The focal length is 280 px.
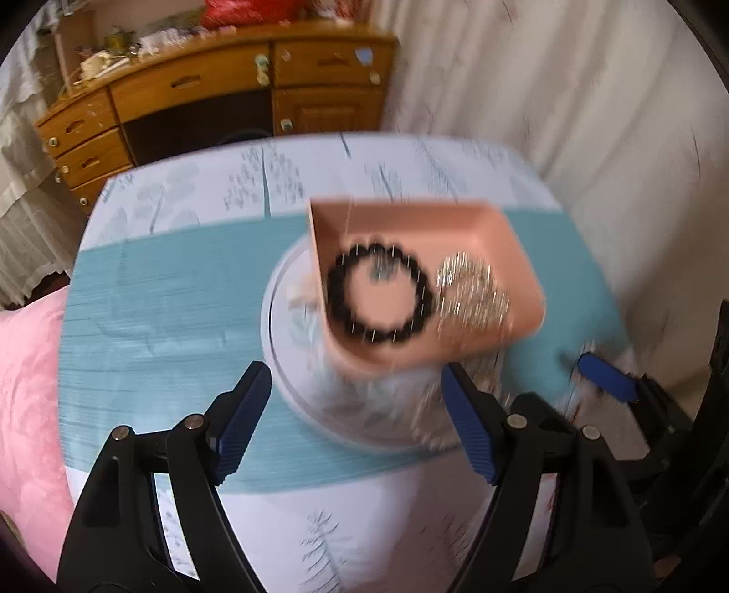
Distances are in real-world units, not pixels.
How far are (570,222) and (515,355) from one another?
26.9 centimetres

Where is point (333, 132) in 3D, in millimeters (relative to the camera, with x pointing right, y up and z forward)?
(-75, 501, 807)

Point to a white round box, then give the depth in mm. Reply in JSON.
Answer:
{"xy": [291, 378], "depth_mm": 183}

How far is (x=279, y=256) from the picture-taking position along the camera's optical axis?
22.9cm

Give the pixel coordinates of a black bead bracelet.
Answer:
(346, 310)

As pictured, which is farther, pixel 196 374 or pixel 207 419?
pixel 196 374

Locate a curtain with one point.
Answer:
[569, 91]

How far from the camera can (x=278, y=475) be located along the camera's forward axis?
0.149 m

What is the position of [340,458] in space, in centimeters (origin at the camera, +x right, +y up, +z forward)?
(-1.1, -11.4, 16.0)

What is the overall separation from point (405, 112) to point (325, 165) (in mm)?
545

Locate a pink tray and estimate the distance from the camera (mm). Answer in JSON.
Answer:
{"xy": [455, 219], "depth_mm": 244}

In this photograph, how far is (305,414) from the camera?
0.172 meters

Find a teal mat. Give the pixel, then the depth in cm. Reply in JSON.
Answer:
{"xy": [159, 292], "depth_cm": 19.6}

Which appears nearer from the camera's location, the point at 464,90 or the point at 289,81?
the point at 464,90

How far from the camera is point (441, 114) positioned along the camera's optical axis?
52.0 centimetres

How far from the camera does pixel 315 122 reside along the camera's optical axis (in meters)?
0.758

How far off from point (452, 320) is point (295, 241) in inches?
5.87

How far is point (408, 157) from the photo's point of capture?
1.063ft

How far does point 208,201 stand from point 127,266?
107mm

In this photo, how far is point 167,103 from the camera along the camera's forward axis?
52.5cm

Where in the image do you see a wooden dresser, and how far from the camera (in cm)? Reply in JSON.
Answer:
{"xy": [205, 91], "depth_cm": 54.9}

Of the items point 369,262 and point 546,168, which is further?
point 546,168

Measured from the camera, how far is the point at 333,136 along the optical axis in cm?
32.5
